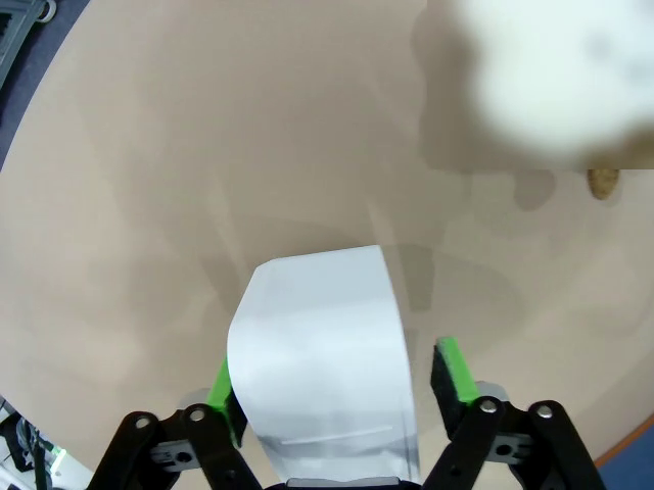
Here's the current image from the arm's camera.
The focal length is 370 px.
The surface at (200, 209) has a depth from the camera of 5.6 inches.
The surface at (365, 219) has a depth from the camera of 5.7 inches.
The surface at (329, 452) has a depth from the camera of 3.9 inches.
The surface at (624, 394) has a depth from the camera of 7.5 inches.
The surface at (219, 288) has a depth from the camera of 6.2 inches.
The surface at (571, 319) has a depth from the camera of 6.5 inches.
